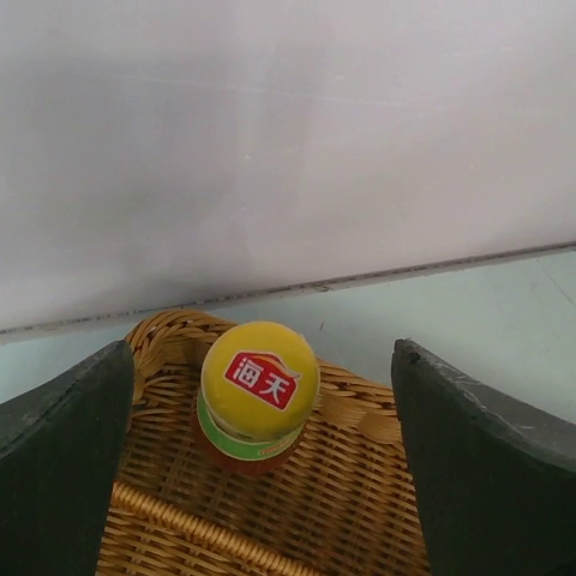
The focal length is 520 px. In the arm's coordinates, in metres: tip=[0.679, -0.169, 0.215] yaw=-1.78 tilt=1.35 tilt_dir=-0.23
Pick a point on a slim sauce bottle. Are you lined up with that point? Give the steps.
Slim sauce bottle: pixel (256, 399)
Spot straight below the gripper: (262, 351)
Error right in the picture ≈ -0.002 m
Error up in the picture ≈ -0.015 m
Picture right, in the arm's axes = (cos(yaw), sin(yaw)) = (cos(-1.78), sin(-1.78)) = (-0.208, -0.978)
Picture up, in the arm's axes = (-sin(yaw), cos(yaw)) = (0.978, -0.208)
Move = error right × picture right + error up × picture up = -0.002 × (-0.208, -0.978) + (-0.015) × (0.978, -0.208) = (-0.014, 0.005) m
Goal = tip + move = (0.679, -0.169) + (-0.014, 0.005) = (0.665, -0.164) m
Distance to move = √((-0.014)² + 0.005²) = 0.015 m
Lined up (within 0.02 m)? 0.015 < 0.02, so yes
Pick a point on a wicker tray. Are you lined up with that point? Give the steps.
Wicker tray: pixel (319, 519)
Spot straight below the gripper: (262, 351)
Error right in the picture ≈ 0.047 m
Error up in the picture ≈ -0.036 m
Picture right, in the arm's axes = (cos(yaw), sin(yaw)) = (cos(-1.78), sin(-1.78)) = (-0.208, -0.978)
Picture up, in the arm's axes = (-sin(yaw), cos(yaw)) = (0.978, -0.208)
Move = error right × picture right + error up × picture up = 0.047 × (-0.208, -0.978) + (-0.036) × (0.978, -0.208) = (-0.045, -0.038) m
Goal = tip + move = (0.679, -0.169) + (-0.045, -0.038) = (0.634, -0.207) m
Distance to move = √((-0.045)² + (-0.038)²) = 0.059 m
Lined up (within 0.02 m)? 0.059 ≥ 0.02, so no
